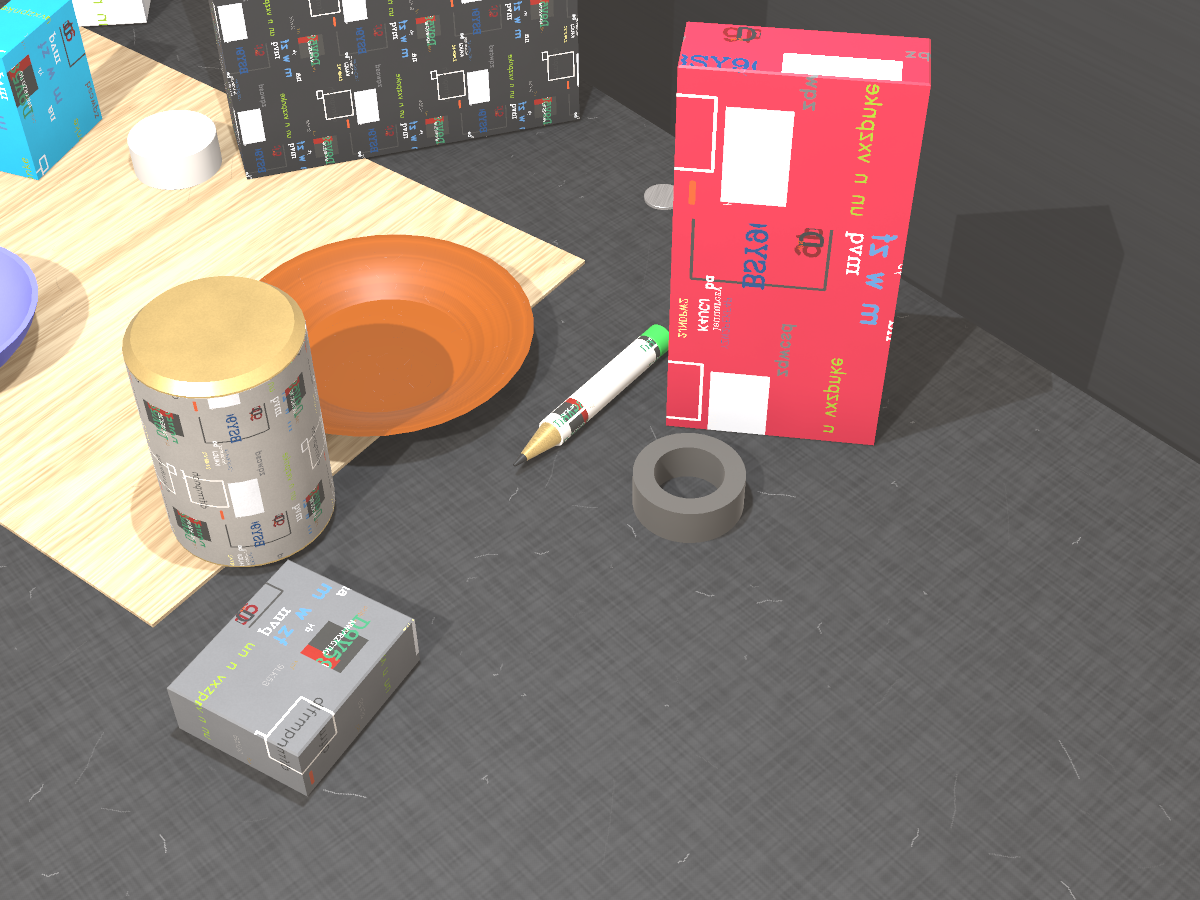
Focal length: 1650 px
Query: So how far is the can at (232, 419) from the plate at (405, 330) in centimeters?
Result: 18.5 cm
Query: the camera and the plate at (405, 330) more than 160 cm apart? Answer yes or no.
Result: no
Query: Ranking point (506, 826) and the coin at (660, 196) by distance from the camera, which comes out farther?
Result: the coin at (660, 196)
